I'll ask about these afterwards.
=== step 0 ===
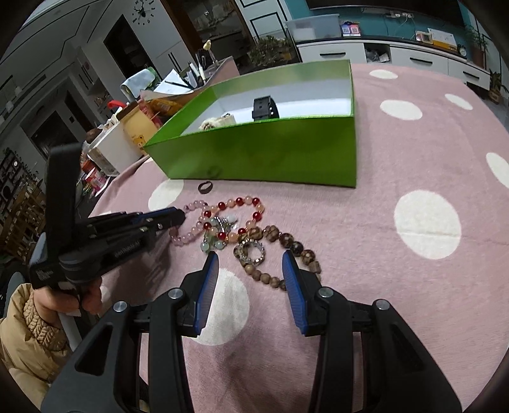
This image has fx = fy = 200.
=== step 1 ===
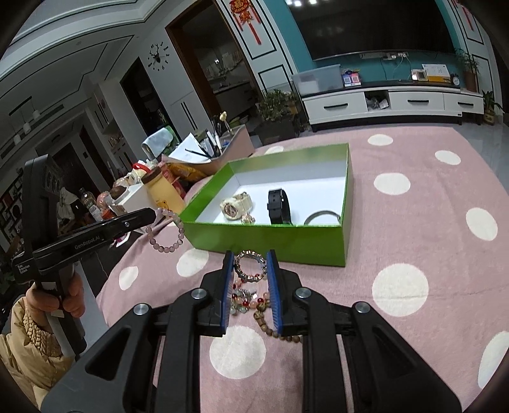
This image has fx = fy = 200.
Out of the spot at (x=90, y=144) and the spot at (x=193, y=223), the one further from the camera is the spot at (x=90, y=144).
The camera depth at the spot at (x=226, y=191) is 44.4 cm.
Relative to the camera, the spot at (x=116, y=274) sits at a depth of 37.1 cm.
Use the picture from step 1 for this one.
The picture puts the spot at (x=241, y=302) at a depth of 22.0 cm.
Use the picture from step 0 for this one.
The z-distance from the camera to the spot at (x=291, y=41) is 136.1 cm.
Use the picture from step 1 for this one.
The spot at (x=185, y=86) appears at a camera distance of 232.9 cm.
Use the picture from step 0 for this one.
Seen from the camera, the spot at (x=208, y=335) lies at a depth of 12.9 cm.
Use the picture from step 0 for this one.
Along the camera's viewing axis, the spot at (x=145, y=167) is 38.4 cm out.
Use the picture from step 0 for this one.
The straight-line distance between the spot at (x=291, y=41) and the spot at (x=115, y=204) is 199.3 cm.
